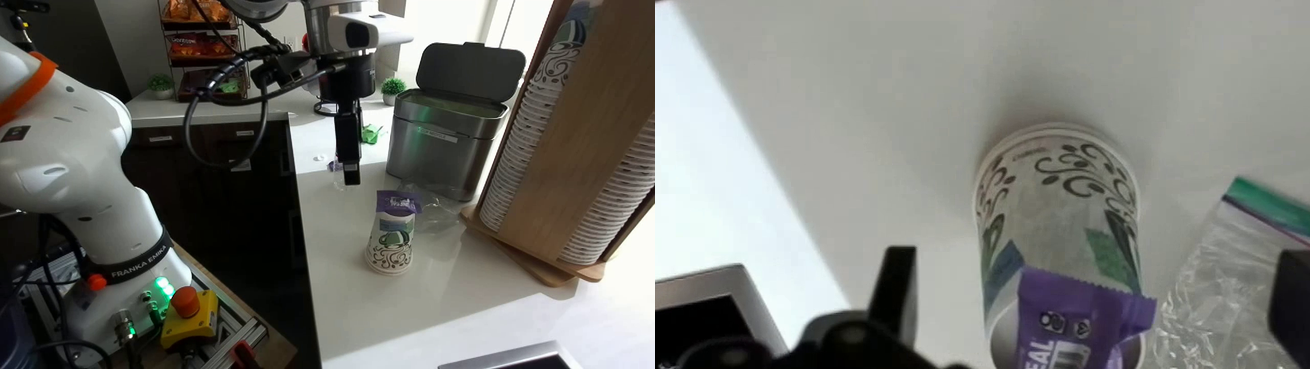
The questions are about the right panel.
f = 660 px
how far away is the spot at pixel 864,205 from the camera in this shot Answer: 37.4 centimetres.
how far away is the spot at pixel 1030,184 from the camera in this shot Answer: 30.0 centimetres.
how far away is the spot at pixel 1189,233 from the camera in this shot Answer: 36.6 centimetres.
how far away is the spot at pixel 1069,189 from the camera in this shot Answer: 29.1 centimetres.
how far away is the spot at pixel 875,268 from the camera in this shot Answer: 39.3 centimetres.
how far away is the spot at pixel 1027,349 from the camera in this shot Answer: 23.7 centimetres.
